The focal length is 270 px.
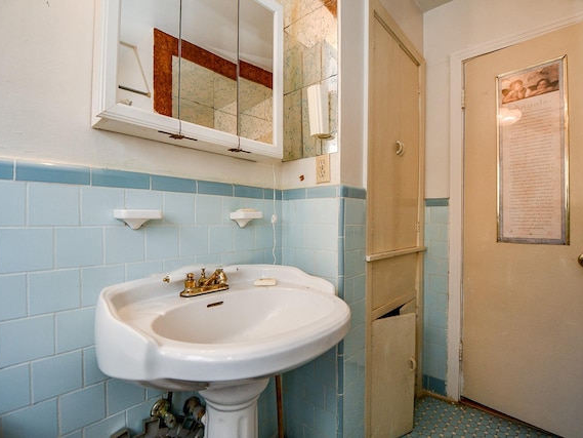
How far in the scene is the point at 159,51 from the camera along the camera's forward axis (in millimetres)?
842

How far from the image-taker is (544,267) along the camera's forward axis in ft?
4.36

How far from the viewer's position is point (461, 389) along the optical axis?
1576mm

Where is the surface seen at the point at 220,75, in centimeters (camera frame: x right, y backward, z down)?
(-26, -101, -53)

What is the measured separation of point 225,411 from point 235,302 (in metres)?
0.30

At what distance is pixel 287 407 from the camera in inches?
48.8

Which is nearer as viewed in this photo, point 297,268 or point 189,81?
point 189,81

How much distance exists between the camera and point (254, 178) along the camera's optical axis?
117 centimetres

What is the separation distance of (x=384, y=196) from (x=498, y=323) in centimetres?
97

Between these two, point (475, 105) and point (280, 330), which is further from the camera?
point (475, 105)

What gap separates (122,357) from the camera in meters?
0.53

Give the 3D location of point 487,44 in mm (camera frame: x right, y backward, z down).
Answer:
(1117, -1513, -992)

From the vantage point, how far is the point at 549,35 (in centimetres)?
133

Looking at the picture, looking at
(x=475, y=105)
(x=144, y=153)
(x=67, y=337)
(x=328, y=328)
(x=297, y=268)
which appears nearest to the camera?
(x=328, y=328)

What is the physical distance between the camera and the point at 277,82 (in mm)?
1109

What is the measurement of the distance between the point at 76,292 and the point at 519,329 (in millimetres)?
1936

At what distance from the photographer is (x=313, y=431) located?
114 centimetres

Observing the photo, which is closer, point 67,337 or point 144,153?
point 67,337

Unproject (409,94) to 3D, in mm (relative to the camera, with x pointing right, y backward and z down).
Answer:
(688, -1554, -721)

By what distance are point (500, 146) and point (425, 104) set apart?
1.68 feet

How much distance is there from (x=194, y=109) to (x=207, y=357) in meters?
0.77

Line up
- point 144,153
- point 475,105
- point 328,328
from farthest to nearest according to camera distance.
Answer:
point 475,105
point 144,153
point 328,328

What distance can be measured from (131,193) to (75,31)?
1.46 feet
